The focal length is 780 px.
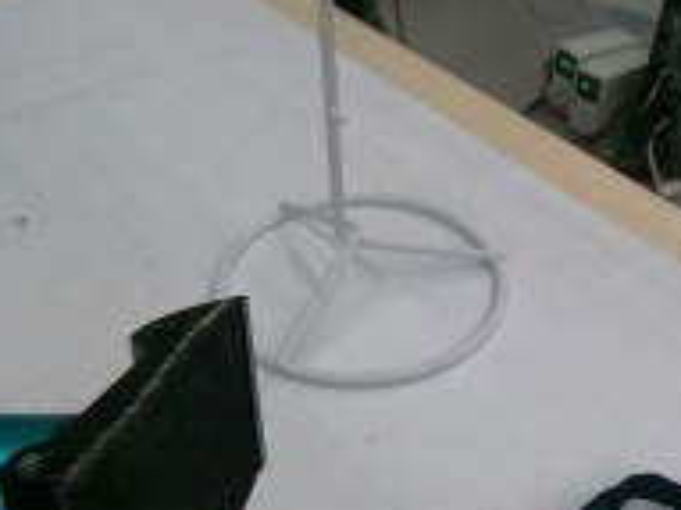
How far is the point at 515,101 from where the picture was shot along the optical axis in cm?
194.4

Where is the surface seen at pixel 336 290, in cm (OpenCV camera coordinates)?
(0.0, 1.7, 37.6)

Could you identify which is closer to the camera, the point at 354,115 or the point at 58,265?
the point at 58,265

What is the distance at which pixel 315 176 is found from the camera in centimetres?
45.3

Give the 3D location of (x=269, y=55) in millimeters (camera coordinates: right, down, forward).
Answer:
(-47, -141, 579)

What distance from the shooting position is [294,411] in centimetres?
31.7

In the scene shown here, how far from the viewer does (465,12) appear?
2.38 meters

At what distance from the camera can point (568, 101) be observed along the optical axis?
68.67 inches

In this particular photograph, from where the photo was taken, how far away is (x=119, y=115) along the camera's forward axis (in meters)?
0.51

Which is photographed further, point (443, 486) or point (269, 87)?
point (269, 87)

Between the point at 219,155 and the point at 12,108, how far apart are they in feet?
0.45

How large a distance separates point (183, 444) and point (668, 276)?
1.120 feet

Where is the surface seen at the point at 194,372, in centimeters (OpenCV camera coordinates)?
(-1.5, 1.2, 8.5)

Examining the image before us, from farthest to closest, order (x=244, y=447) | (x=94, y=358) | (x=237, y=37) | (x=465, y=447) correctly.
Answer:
(x=237, y=37) > (x=94, y=358) > (x=465, y=447) > (x=244, y=447)

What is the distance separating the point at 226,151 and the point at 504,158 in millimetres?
163

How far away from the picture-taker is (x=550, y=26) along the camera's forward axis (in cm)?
230.6

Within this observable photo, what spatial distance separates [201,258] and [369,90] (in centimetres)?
19.4

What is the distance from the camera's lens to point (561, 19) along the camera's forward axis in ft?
7.72

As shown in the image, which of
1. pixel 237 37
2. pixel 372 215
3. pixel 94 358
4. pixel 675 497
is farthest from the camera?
pixel 237 37

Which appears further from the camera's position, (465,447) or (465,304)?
(465,304)

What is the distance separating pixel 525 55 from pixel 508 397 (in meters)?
2.00

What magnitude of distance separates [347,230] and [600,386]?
5.31 inches

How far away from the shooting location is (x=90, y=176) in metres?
0.46
